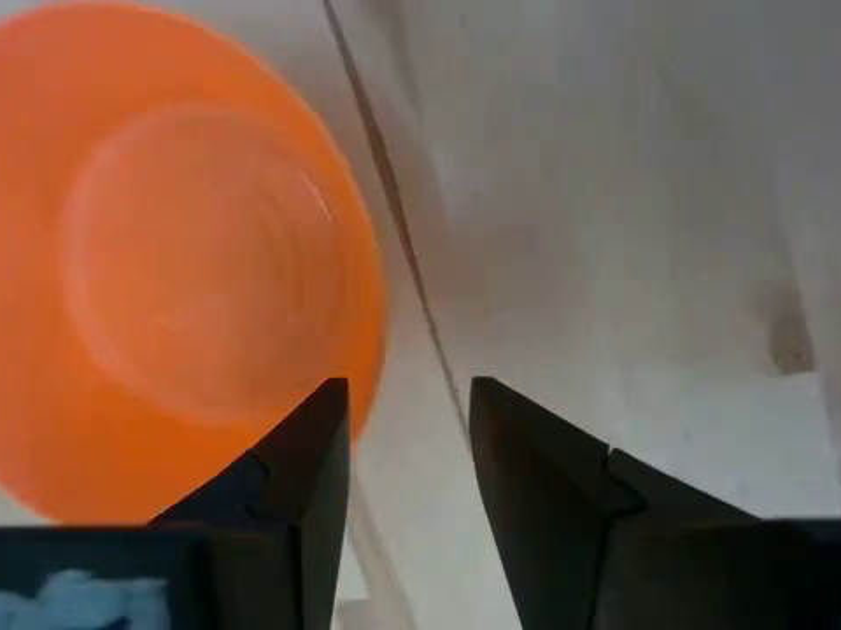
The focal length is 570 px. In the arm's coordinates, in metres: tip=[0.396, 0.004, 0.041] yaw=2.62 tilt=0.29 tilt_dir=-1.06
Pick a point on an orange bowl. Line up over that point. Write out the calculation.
Orange bowl: at (132, 273)
Where the gripper would land: (451, 346)
Error right in the picture ≈ -0.092 m
Error up in the picture ≈ 0.018 m
Picture right, in the arm's axes = (cos(yaw), sin(yaw)) = (cos(2.62), sin(2.62)) = (-0.867, 0.498)
Picture up, in the arm's axes = (-sin(yaw), cos(yaw)) = (-0.498, -0.867)
Move = error right × picture right + error up × picture up = -0.092 × (-0.867, 0.498) + 0.018 × (-0.498, -0.867) = (0.071, -0.061) m
New position = tip + move = (0.396, 0.004) + (0.071, -0.061) = (0.467, -0.057) m
Length of the move = √(0.071² + (-0.061)²) = 0.094 m
Lined up before moving (within 0.02 m)? 0.094 ≥ 0.02, so no
